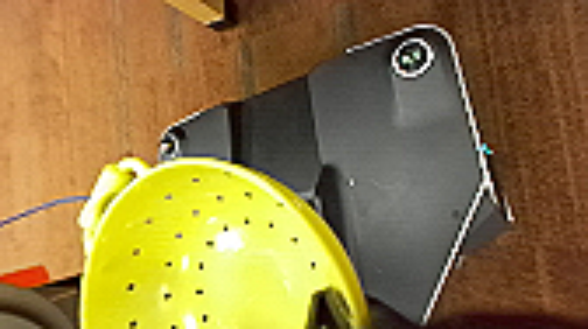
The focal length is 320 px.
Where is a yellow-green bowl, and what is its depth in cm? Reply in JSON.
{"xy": [218, 253], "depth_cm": 15.8}
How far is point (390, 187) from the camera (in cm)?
45.6
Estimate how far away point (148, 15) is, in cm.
117.7
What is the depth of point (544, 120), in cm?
60.6
